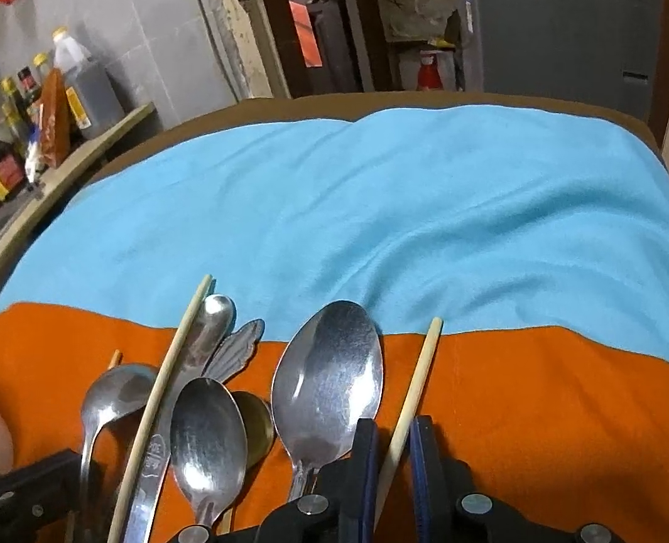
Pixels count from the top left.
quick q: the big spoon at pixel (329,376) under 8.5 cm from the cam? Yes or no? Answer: No
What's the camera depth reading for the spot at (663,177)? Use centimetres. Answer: 15.0 cm
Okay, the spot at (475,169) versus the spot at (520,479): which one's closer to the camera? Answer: The spot at (520,479)
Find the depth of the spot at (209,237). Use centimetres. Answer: 20.4 cm
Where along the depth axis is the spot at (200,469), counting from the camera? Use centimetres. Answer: 11.1 cm
